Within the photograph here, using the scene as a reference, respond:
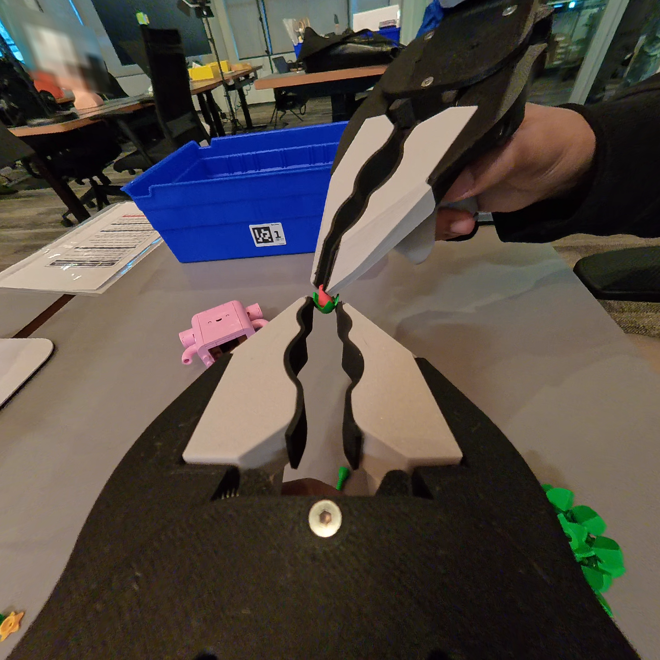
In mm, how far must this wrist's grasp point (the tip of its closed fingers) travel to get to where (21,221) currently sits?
3853

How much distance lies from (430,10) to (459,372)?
2.162 meters

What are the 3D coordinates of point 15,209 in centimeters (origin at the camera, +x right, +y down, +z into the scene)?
(-320.9, -122.9, 282.4)

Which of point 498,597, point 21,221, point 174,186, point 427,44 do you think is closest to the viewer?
point 498,597

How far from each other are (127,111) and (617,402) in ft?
7.755

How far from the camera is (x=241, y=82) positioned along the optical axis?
351.5cm

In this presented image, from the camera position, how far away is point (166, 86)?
1591 mm

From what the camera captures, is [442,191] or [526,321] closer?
[442,191]

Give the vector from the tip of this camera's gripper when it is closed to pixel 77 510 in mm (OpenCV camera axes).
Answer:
(-161, 130, 24)

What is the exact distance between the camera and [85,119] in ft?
5.011

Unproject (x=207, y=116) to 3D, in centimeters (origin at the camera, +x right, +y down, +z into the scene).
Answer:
(-144.6, -251.6, 326.6)

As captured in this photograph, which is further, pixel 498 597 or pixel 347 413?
pixel 347 413

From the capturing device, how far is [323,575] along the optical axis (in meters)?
0.043

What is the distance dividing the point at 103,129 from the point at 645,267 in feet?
9.592

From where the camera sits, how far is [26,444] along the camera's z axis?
0.213 m

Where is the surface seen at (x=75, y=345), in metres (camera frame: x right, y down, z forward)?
(-0.265, 0.016, 0.288)

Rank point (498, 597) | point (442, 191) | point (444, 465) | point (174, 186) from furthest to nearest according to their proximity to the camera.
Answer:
point (174, 186) > point (442, 191) > point (444, 465) > point (498, 597)

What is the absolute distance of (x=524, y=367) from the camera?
0.215 m

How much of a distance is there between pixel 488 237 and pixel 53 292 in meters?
0.563

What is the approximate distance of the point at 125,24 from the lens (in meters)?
4.208

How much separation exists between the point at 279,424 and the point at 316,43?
161.0 cm

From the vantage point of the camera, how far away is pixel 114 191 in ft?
7.588

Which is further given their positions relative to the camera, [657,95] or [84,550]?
[657,95]

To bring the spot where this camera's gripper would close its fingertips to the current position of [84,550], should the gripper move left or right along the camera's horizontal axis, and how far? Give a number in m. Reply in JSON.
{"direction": "left", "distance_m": 0.044}

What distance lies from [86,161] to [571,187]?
2.873 m

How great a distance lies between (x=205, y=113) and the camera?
10.557 feet

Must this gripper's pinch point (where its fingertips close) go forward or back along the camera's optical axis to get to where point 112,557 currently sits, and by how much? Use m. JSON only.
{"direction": "back", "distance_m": 0.104}
